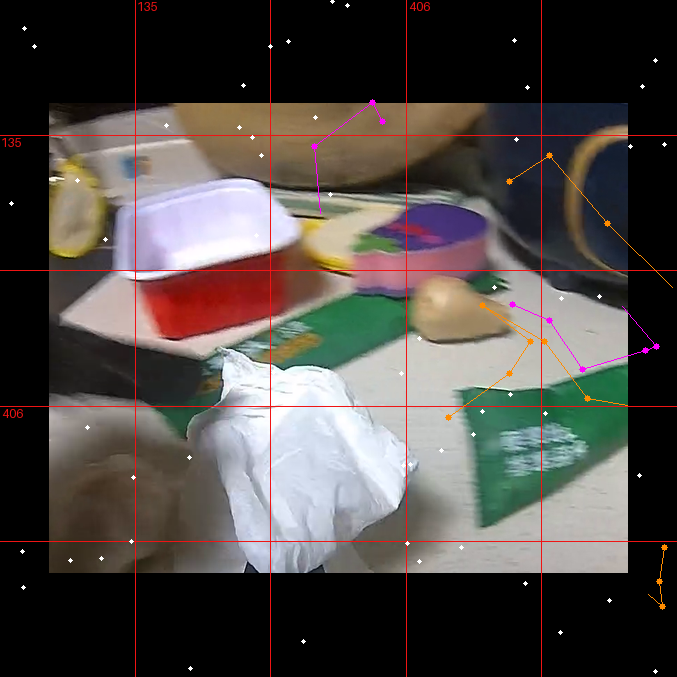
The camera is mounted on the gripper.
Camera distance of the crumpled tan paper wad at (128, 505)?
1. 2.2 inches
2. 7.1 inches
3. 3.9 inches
2
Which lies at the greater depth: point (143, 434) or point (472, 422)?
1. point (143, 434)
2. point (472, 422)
1
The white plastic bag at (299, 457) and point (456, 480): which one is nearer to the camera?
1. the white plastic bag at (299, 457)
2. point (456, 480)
1
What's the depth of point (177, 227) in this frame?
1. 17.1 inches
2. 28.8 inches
1
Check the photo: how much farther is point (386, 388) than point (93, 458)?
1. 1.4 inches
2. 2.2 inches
1
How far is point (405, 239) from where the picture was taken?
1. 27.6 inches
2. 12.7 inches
2
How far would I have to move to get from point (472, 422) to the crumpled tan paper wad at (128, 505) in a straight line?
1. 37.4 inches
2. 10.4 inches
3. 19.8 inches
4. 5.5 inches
4
